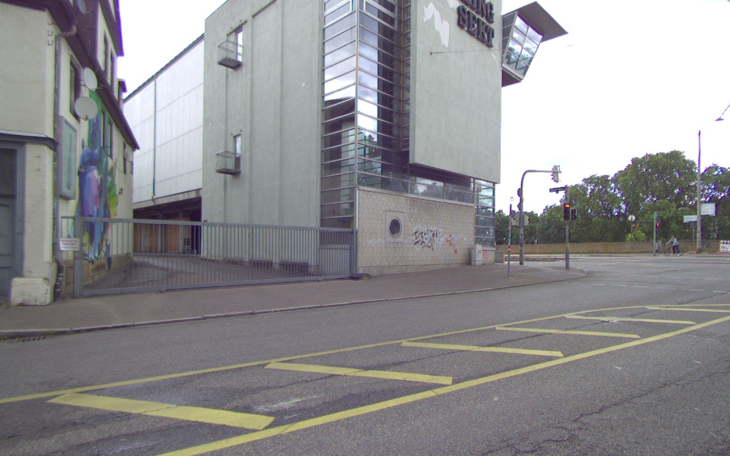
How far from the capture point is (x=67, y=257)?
11214 millimetres

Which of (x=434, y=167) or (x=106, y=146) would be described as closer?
(x=106, y=146)

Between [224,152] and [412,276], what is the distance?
1497cm

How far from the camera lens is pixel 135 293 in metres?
11.0

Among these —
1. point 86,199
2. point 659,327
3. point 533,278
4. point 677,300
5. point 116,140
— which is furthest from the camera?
point 116,140

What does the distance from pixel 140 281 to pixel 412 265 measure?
11867mm

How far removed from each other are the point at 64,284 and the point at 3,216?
2253mm

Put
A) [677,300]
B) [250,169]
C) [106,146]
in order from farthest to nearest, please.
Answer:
[250,169]
[106,146]
[677,300]

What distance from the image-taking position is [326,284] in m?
13.9

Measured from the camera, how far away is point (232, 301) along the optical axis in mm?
10114

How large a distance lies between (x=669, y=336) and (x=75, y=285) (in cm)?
1255

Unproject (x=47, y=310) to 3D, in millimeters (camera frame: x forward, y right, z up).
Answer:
(8421, -6514, -1615)

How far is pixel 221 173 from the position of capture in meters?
25.5

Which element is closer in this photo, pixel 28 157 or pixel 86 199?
pixel 28 157

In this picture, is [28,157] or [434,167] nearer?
[28,157]

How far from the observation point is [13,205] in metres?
9.19

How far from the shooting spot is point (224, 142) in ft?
84.0

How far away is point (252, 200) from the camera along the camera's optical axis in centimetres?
2313

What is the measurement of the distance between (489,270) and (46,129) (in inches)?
639

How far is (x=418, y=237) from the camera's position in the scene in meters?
20.8

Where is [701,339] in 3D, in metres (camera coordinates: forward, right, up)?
(6.33, 5.04, -1.61)

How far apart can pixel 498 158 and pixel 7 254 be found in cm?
2241

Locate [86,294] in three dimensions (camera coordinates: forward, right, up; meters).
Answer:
(10.35, -6.98, -1.62)
